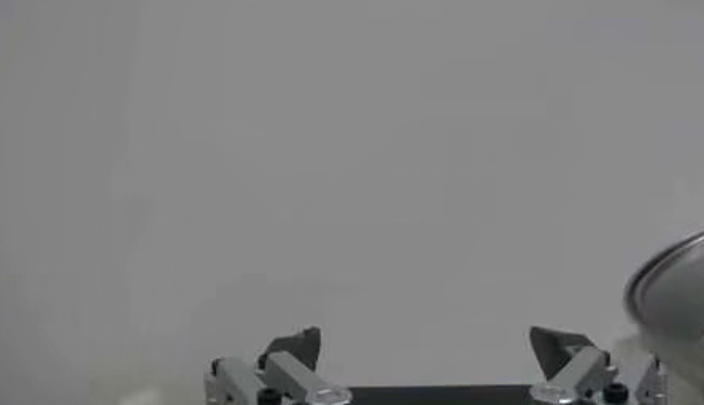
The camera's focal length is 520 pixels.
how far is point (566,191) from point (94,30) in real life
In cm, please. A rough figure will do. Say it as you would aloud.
Sixty centimetres.
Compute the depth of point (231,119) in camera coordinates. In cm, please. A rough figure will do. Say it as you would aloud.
Sixty-five centimetres.
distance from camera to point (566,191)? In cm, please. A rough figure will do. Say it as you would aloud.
Fifty-nine centimetres.
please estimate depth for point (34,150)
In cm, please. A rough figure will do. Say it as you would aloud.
Sixty-nine centimetres.
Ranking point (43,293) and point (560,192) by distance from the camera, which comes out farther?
Point (43,293).
